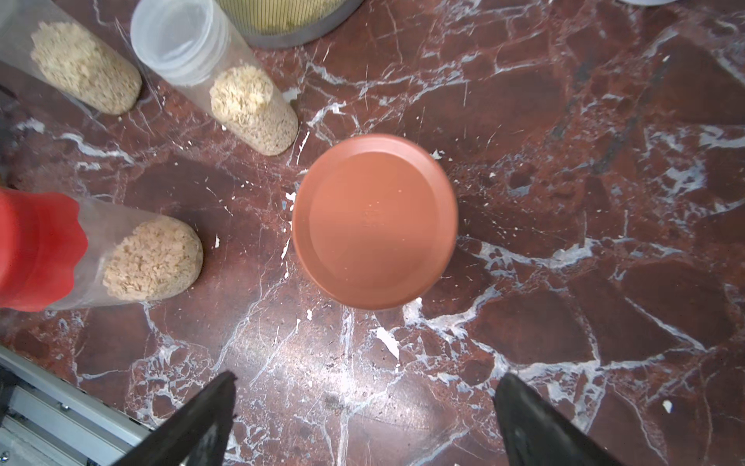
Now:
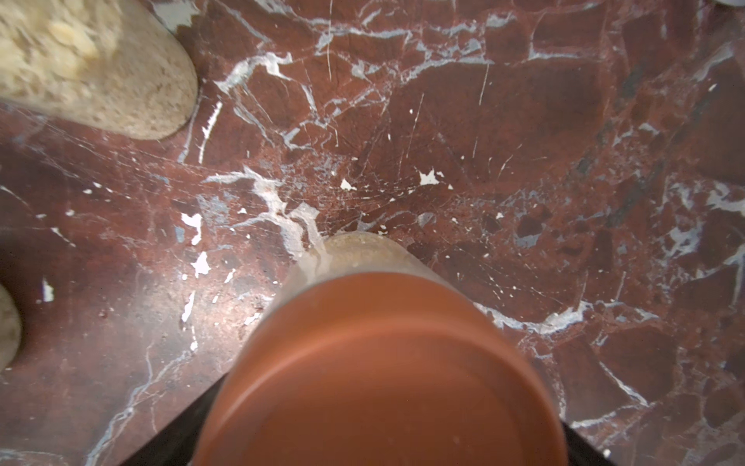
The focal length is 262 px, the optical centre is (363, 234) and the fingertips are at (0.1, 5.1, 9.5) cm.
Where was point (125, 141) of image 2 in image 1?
[262, 158]
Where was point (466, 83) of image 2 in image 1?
[453, 95]
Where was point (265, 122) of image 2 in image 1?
[332, 138]
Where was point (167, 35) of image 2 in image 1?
[286, 103]
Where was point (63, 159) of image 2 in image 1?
[234, 171]
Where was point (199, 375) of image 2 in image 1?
[288, 295]
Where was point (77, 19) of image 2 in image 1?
[258, 91]
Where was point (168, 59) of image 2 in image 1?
[287, 110]
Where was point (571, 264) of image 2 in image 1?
[566, 206]
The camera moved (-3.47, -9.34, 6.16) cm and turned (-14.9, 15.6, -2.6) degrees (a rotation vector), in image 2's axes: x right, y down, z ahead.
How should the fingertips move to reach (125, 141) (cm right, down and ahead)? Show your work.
In image 1: (262, 158)
Lens distortion: small
With the camera's turn undone = (262, 158) rotated by (14.9, -15.6, 2.6) degrees = (152, 45)
Disparity in y = 45 - 141 = -96 px
Pixels from centre = 45 - 234 = -189 px
Depth = (focal length * move down - pixels from centre * move ahead) / disparity = (262 * (-9.34) - (-189) * 6.16) / (-96) = (-2447.08 - (-1164.24)) / (-96) = -1282.84 / (-96) = 13.4 cm
Right of the camera ~ -12.2 cm
Down from the camera ~ -4.5 cm
From the fingertips = (right, down, depth) - fingertips = (-12.2, -4.5, 13.4) - (0.1, 5.1, 9.5) = (-12.3, -9.6, 3.9) cm
Would the fingertips close on that exact spot? no
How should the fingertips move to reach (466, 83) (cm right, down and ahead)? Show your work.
In image 1: (453, 95)
Lens distortion: small, but non-square pixels can throw off triangulation
Estimated depth ~ 15.4 cm
Right of the camera ~ 6.1 cm
Down from the camera ~ -8.3 cm
From the fingertips = (right, down, depth) - fingertips = (6.1, -8.3, 15.4) - (0.1, 5.1, 9.5) = (6.0, -13.4, 5.9) cm
Would the fingertips close on that exact spot? no
